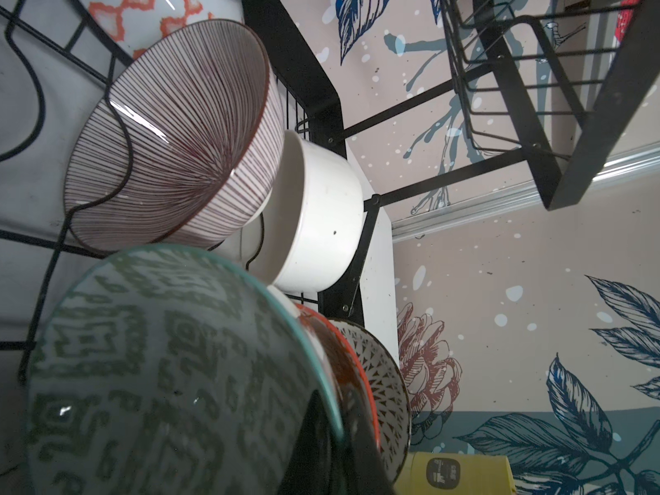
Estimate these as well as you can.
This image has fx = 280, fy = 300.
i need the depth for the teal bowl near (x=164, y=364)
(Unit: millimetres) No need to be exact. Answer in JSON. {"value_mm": 132}
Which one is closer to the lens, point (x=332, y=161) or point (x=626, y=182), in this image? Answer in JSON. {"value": "point (x=332, y=161)"}
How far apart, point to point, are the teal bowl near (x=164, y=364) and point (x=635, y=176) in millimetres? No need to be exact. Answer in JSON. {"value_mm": 839}
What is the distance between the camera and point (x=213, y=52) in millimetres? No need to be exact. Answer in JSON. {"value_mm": 137}
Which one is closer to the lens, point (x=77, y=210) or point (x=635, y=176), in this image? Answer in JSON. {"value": "point (x=77, y=210)"}
